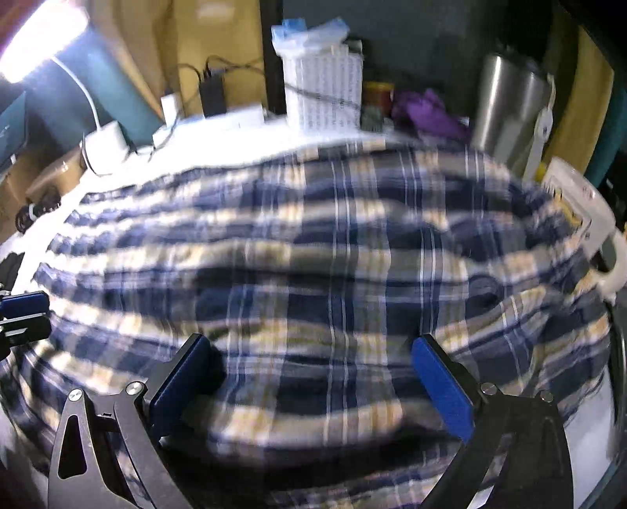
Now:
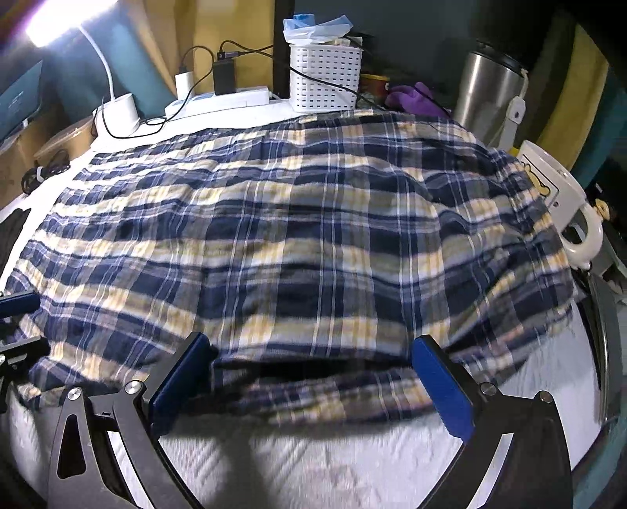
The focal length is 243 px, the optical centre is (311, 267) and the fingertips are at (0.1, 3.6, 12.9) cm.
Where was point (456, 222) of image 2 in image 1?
[489, 287]
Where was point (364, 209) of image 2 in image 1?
[382, 277]
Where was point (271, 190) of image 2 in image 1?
[266, 253]
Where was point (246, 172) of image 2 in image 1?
[237, 228]
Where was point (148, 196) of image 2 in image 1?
[125, 260]
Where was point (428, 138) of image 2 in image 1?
[453, 174]
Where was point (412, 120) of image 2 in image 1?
[434, 150]
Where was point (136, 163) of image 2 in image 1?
[122, 208]
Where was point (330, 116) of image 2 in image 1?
[334, 148]
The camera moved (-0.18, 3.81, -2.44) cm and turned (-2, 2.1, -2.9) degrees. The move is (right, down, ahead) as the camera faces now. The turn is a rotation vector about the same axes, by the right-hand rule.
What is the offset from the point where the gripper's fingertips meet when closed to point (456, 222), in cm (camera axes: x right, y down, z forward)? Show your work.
Match in image 1: (489, 287)
Lens distortion: too large to triangulate
Depth: about 12.5 cm
Right of the camera: about 8.7 cm
Down from the camera: about -2.7 cm
Offset = (right, down, depth) - fingertips = (8.7, -2.7, 12.5) - (0.1, 3.6, 12.9) = (8.6, -6.3, -0.4) cm
Between the fingers? no
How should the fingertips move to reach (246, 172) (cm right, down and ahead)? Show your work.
Match in image 1: (237, 228)
Lens distortion: too large to triangulate
Depth: about 15.9 cm
Right of the camera: about -4.6 cm
Down from the camera: about -6.7 cm
Offset = (right, down, depth) - fingertips = (-4.6, -6.7, 15.9) - (0.1, 3.6, 12.9) = (-4.7, -10.3, 3.0) cm
Between the fingers? no
